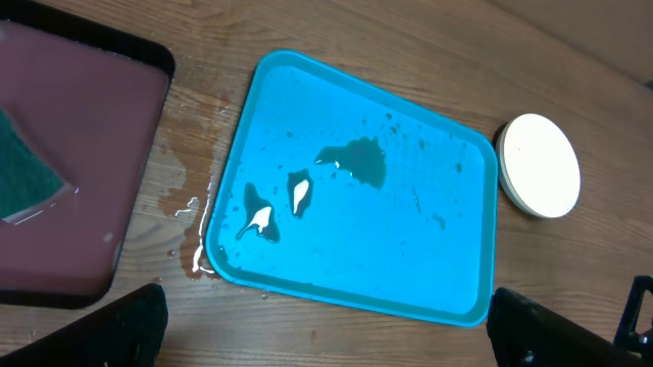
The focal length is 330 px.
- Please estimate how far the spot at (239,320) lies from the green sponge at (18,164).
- about 25.3 cm
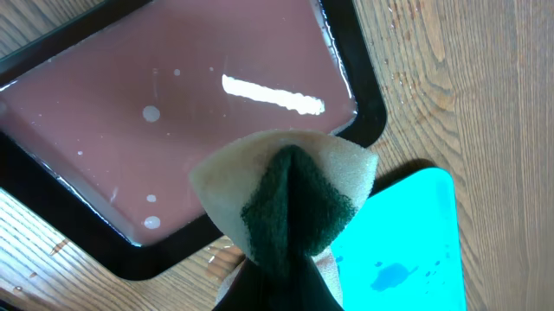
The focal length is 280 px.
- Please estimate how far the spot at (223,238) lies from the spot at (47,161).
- about 16.9 cm
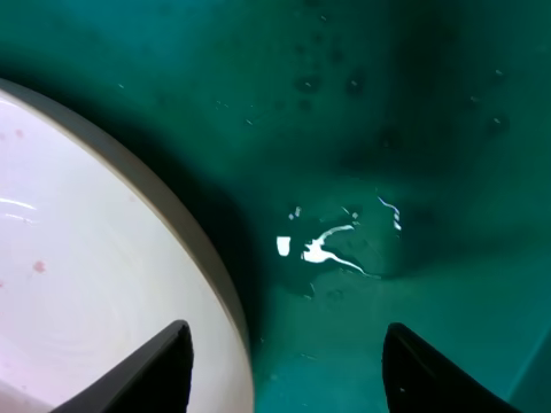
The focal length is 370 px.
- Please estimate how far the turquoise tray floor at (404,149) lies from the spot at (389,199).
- about 1.4 cm
